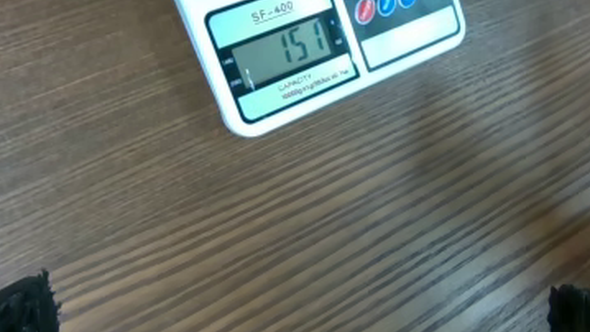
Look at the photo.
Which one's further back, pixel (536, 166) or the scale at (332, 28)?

pixel (536, 166)

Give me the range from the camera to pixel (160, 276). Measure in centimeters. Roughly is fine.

25 centimeters

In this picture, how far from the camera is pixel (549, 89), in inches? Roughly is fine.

13 inches

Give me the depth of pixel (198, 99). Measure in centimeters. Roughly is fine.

26 centimeters

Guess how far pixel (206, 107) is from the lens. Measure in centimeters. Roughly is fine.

26 centimeters

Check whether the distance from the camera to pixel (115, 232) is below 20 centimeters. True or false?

false

